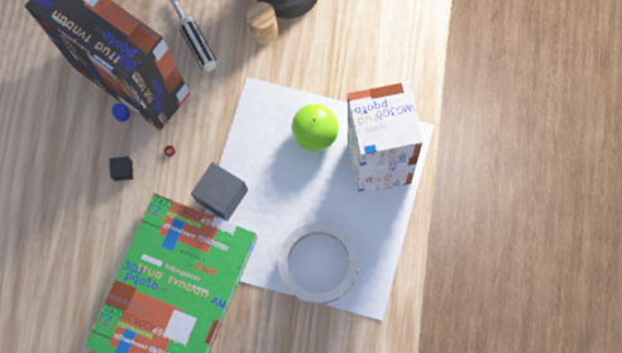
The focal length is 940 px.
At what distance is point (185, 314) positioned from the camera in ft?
3.739

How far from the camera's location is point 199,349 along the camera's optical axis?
1129mm

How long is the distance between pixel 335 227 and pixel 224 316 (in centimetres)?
17.6

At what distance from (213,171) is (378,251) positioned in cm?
22.7

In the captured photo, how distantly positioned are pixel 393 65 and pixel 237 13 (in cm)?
22.0

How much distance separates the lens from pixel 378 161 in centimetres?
105.1

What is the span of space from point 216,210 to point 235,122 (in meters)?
0.135

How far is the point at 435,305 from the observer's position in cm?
206.0

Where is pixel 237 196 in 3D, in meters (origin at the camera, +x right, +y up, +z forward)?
(-0.091, -0.025, 1.160)

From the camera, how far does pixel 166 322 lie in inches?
44.82

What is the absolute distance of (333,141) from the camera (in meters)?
1.177

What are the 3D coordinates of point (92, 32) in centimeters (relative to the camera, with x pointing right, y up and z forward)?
(-24.1, 15.9, 105.1)

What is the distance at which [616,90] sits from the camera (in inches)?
85.20

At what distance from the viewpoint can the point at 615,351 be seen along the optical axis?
2022 millimetres

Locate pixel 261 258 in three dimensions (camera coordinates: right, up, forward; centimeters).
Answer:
(-6.2, -10.2, 117.8)

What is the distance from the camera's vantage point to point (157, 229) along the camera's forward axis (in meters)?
1.166
